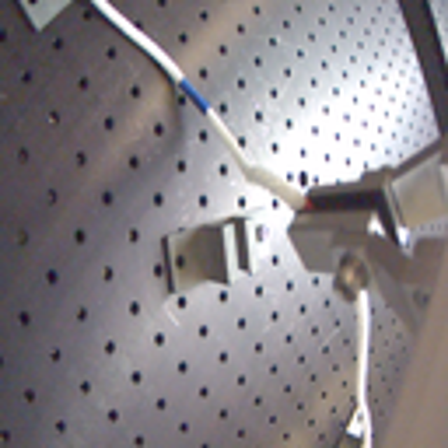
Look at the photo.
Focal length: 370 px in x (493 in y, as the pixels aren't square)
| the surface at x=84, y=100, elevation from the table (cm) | 0.0 |
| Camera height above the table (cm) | 21.4 |
